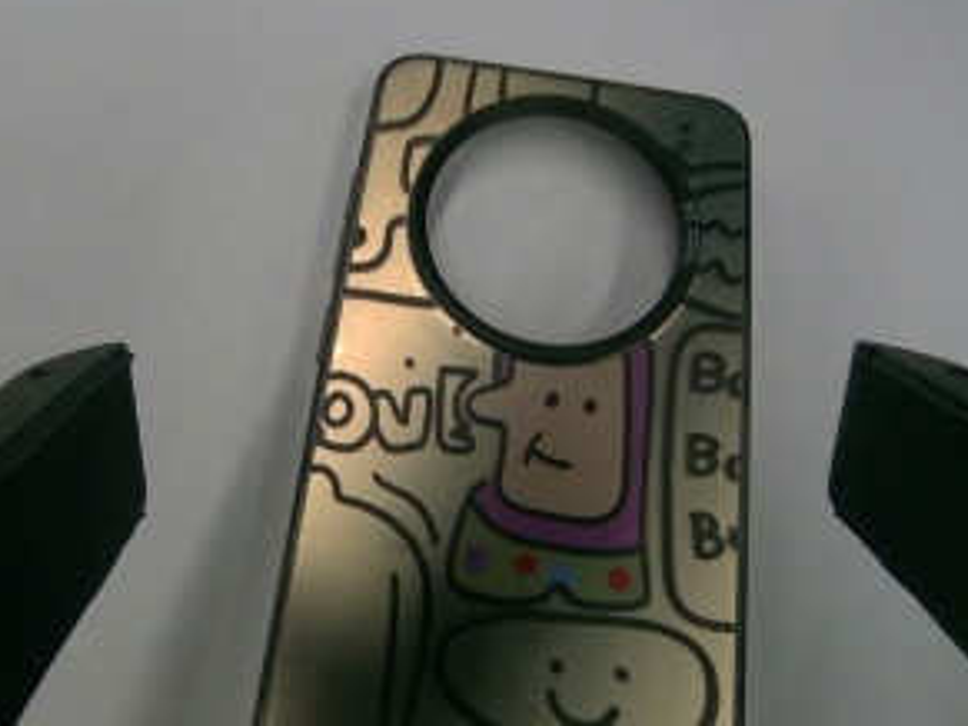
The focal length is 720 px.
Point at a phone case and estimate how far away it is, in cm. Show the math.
Pixel: (513, 571)
Opposite edges: (317, 390), (746, 399)
Span in the image = √((746 − 317)² + (399 − 390)²) = 429 px
Real span ≈ 7.8 cm
Distance = focal length × real span ÷ span in the image = 720 × 7.8 ÷ 429 = 13.1 cm
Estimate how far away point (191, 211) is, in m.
0.150
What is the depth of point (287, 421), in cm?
13.9
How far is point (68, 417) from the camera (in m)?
0.069
